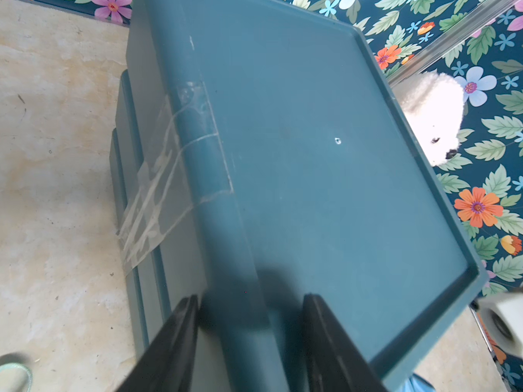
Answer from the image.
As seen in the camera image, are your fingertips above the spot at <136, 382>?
Yes.

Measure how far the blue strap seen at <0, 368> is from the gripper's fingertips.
24.2cm.

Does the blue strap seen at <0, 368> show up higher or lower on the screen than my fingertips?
Lower.

